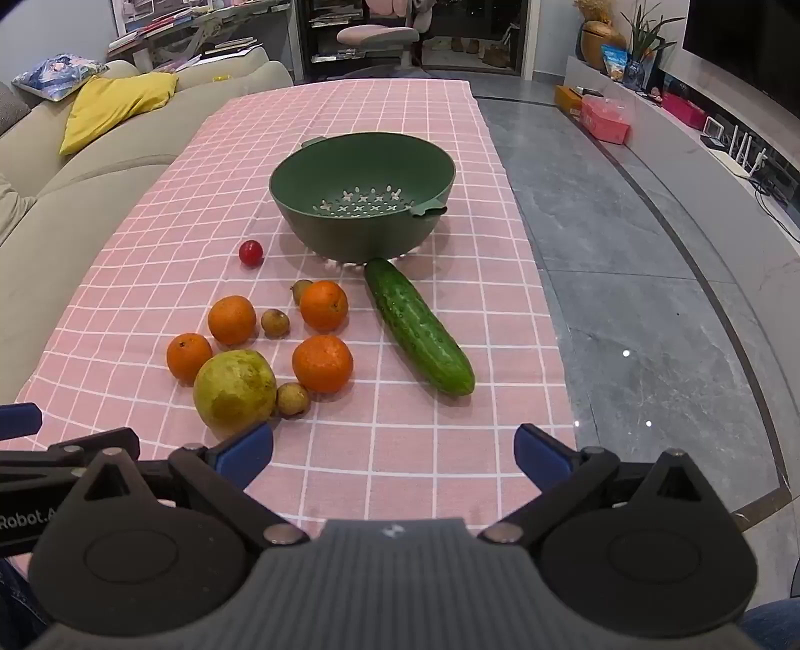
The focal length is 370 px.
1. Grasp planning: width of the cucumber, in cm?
Approximately 3.7 cm
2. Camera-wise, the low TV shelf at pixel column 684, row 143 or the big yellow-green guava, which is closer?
The big yellow-green guava
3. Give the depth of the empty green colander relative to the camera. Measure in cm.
Approximately 46.0 cm
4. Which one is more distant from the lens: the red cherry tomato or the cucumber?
The red cherry tomato
